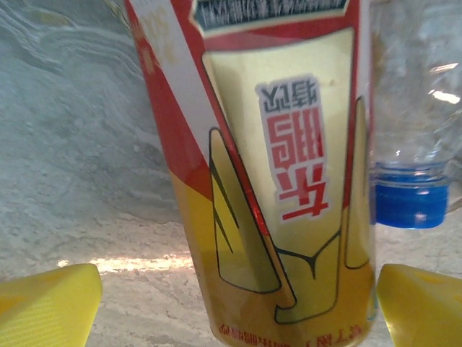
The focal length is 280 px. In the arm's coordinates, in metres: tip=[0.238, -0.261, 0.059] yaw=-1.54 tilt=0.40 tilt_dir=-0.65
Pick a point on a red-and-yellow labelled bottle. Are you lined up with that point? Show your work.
Red-and-yellow labelled bottle: pixel (282, 181)
Going straight down, the gripper lands at: (238, 280)
Error right in the image: about 0.006 m
Error up in the image: about 0.037 m
Image right, in the arm's axes = (cos(yaw), sin(yaw)) = (cos(-1.54), sin(-1.54)) = (0.031, -1.000)
Image up, in the arm's axes = (-sin(yaw), cos(yaw)) = (1.000, 0.031)
Move = error right * image right + error up * image up = 0.006 * (0.031, -1.000) + 0.037 * (1.000, 0.031) = (0.037, -0.005) m
Target = tip + move = (0.238, -0.261) + (0.037, -0.005) = (0.275, -0.266) m
Distance to move = sqrt(0.037^2 + (-0.005)^2) = 0.037 m
Lined up (within 0.02 m)? 0.037 >= 0.02, so no
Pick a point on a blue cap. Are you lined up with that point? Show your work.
Blue cap: pixel (410, 199)
Going straight down, the gripper lands at: (238, 280)
Error right in the image: about 0.072 m
Error up in the image: about 0.022 m
Image right, in the arm's axes = (cos(yaw), sin(yaw)) = (cos(-1.54), sin(-1.54)) = (0.031, -1.000)
Image up, in the arm's axes = (-sin(yaw), cos(yaw)) = (1.000, 0.031)
Move = error right * image right + error up * image up = 0.072 * (0.031, -1.000) + 0.022 * (1.000, 0.031) = (0.024, -0.071) m
Target = tip + move = (0.238, -0.261) + (0.024, -0.071) = (0.262, -0.332) m
Distance to move = sqrt(0.024^2 + (-0.071)^2) = 0.075 m
Lined up (within 0.02 m)? 0.075 >= 0.02, so no
